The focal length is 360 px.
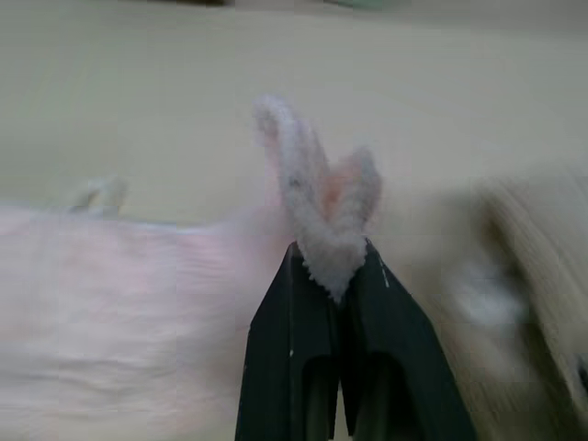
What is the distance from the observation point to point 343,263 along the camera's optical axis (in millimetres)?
68

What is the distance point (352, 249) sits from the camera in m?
0.070

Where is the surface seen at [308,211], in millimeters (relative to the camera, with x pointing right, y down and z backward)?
(4, -2, -73)

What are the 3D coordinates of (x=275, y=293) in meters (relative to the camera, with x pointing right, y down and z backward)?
(-0.003, 0.014, -0.068)

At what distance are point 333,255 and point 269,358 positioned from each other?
22 millimetres

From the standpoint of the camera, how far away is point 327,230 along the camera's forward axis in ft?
0.235

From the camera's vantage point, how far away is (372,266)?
0.069 m

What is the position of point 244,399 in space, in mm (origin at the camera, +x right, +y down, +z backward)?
(-7, 28, -56)

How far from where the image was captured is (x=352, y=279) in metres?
0.068

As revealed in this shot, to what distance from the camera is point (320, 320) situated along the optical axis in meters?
0.062

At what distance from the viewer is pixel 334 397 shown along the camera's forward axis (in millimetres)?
62

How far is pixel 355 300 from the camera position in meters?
0.065

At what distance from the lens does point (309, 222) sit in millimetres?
72
